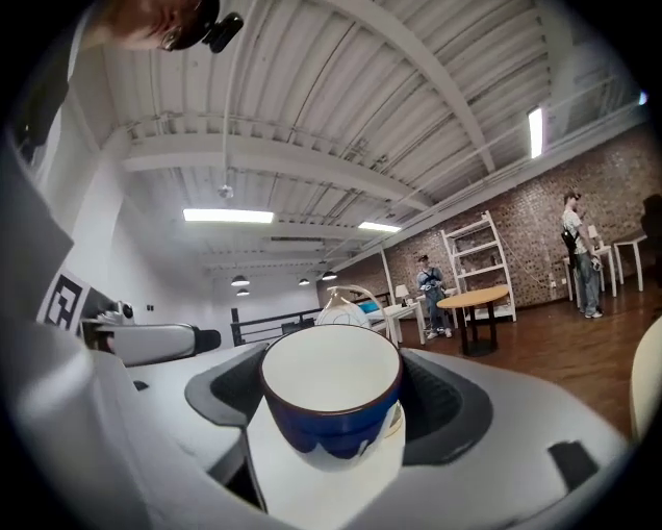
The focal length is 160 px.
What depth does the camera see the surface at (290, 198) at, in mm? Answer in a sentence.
From the viewpoint of this photo, the surface at (290, 198) is 2731 mm away.
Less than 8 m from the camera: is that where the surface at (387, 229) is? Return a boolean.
true
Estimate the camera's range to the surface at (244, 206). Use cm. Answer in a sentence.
The range from the camera to the surface at (244, 206) is 262.0 cm.
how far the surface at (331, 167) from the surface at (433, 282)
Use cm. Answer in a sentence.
The actual distance between the surface at (331, 167) and the surface at (433, 282) is close to 253.9 cm.
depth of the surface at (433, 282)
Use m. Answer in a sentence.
The camera is separated from the surface at (433, 282) by 2.550 m.
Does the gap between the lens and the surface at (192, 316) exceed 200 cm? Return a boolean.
true
